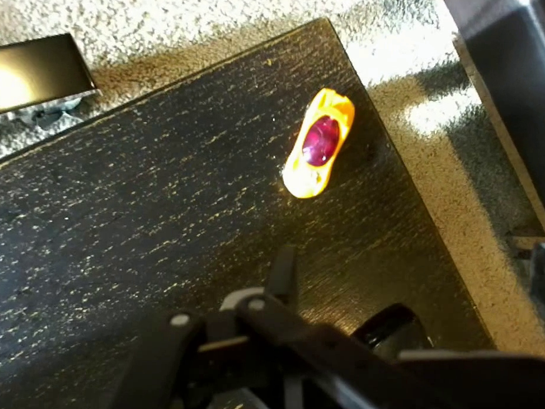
Would the small toy car go between two walls 0.013 meters apart? Answer: No
longest dimension the small toy car Answer: 0.074 meters
Can you tell how far the small toy car is from the camera? Answer: 0.283 meters
